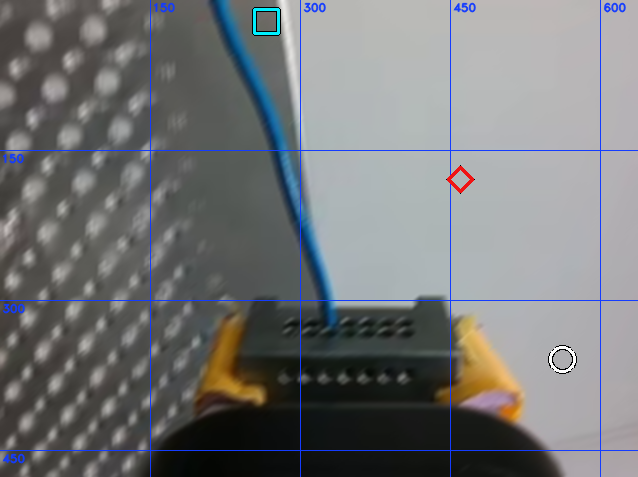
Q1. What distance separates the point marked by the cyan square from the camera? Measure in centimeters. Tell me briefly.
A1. Approximately 24.9 cm.

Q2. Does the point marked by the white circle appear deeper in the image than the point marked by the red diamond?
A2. Yep.

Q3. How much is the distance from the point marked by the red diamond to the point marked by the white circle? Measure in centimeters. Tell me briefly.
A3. About 49.0 cm.

